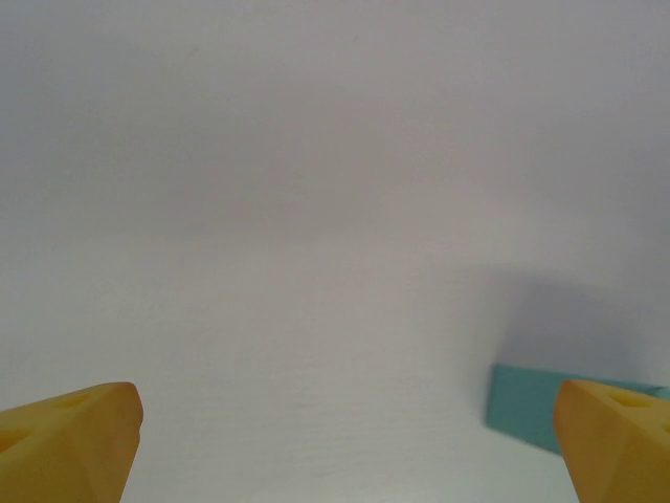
The estimated depth of point [342, 346] from the camera is 24.1 cm.
The camera is separated from point [65, 361] by 19.4 cm.
The scene depth at point [258, 189] is 24.0 cm.
As far as I can tell, point [432, 250] is 27.4 cm from the camera.
